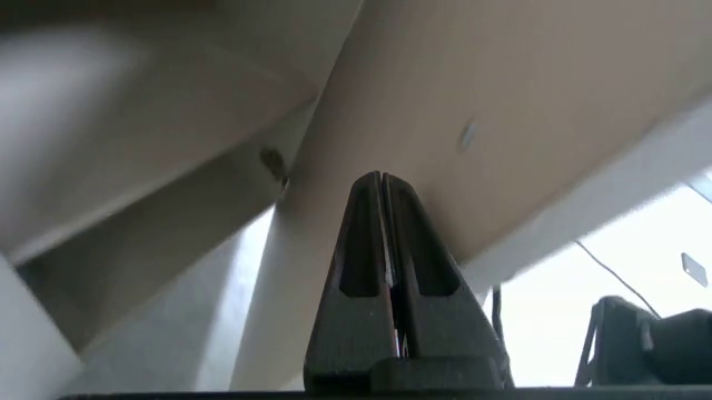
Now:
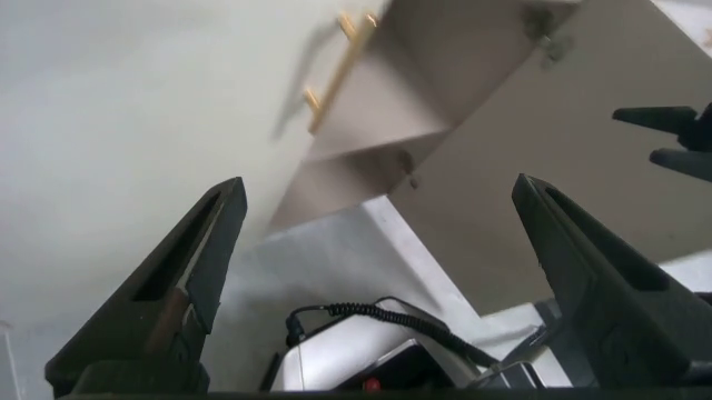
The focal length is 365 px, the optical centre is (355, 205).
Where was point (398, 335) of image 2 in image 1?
out of view
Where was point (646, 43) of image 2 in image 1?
out of view
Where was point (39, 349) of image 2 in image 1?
out of view
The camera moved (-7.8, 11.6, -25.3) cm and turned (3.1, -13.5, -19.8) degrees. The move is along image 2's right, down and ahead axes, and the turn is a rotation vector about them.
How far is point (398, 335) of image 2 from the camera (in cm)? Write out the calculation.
Match in image 1: out of view, so can't triangulate
Depth ≈ 66.8 cm
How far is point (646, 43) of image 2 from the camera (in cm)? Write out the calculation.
Match in image 1: out of view, so can't triangulate
Depth ≈ 49.9 cm
